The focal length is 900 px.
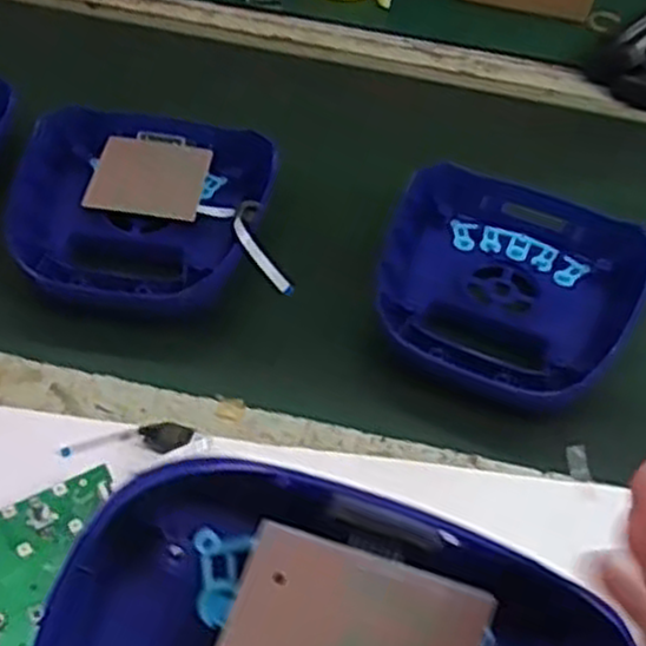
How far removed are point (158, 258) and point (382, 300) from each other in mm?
144

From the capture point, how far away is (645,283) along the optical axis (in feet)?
1.888

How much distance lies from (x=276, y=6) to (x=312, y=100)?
0.103 meters

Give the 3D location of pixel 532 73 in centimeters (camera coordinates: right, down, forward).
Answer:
(18.2, -21.8, 79.2)

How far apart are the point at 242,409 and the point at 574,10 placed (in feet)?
1.830

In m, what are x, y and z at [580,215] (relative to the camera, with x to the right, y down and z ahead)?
(0.175, -0.074, 0.621)

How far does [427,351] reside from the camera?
530mm

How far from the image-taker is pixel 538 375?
524mm

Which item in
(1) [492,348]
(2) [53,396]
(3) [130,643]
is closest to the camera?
(3) [130,643]

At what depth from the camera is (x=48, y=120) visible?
2.022 feet

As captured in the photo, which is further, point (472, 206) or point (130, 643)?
point (472, 206)

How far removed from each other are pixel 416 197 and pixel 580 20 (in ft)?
1.192

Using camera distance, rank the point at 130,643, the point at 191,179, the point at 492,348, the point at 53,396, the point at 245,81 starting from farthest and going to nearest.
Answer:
the point at 245,81, the point at 191,179, the point at 492,348, the point at 53,396, the point at 130,643

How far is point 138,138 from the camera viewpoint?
2.101ft

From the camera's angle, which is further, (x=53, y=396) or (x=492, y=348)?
(x=492, y=348)

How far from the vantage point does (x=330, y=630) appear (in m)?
0.253

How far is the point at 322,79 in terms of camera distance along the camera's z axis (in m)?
0.880

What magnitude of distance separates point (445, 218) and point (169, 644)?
42.6 centimetres

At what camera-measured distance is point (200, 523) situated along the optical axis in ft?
0.838

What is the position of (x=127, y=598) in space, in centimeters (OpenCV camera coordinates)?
(-5.5, 7.8, 25.4)

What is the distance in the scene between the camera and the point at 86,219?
0.589m

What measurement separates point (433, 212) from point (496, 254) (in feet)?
0.169

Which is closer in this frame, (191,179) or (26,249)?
(26,249)
